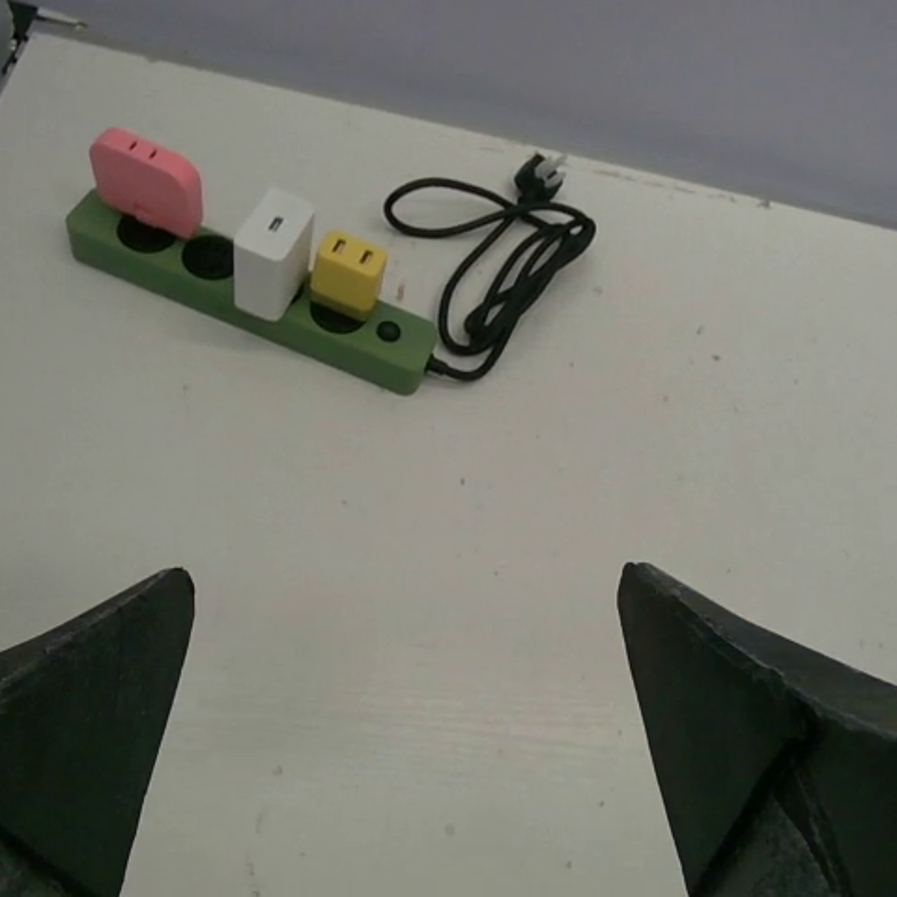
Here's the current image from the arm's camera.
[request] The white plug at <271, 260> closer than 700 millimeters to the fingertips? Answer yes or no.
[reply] yes
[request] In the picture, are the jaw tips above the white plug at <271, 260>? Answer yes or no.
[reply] no
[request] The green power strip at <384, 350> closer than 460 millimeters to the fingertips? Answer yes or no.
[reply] yes
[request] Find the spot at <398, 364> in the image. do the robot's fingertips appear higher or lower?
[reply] lower
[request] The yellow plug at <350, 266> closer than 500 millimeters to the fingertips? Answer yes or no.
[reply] yes
